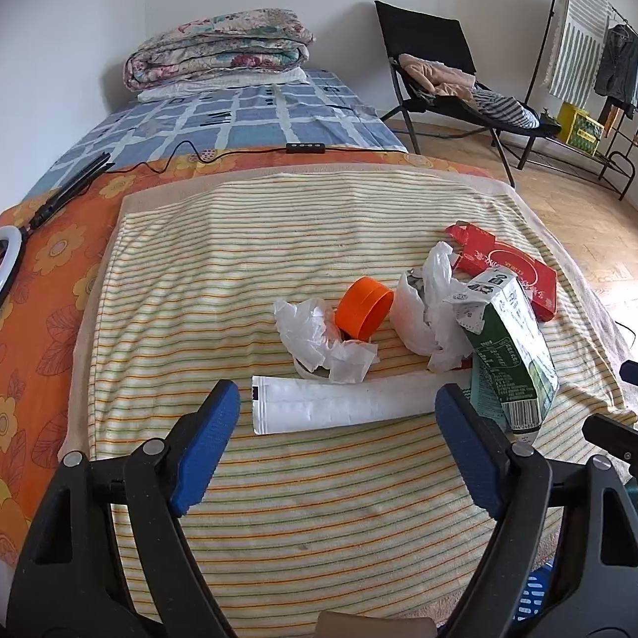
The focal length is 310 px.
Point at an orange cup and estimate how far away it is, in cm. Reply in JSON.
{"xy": [365, 304], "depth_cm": 21.0}
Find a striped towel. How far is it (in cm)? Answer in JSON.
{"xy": [365, 520], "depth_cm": 16.9}
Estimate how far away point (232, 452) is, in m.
0.186
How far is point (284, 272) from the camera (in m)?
0.287
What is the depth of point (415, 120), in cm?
158.4
